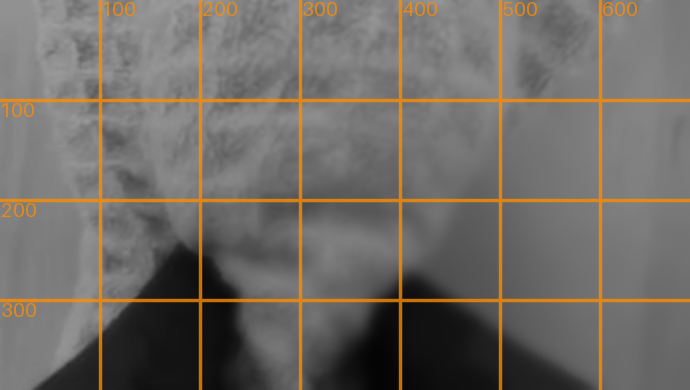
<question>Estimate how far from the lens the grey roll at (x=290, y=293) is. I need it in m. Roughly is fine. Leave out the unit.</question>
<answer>0.08</answer>
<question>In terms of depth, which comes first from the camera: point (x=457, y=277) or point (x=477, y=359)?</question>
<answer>point (x=477, y=359)</answer>
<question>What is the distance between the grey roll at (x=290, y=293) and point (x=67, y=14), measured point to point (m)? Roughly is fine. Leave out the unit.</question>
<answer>0.05</answer>
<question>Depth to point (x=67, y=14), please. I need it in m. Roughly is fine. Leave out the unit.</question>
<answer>0.10</answer>
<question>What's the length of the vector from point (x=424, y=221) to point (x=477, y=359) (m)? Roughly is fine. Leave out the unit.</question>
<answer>0.02</answer>
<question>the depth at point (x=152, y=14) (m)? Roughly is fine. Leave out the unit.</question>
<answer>0.09</answer>
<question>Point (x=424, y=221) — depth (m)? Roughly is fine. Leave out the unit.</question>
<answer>0.09</answer>
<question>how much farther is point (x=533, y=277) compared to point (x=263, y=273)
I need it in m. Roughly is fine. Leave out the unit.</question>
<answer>0.02</answer>
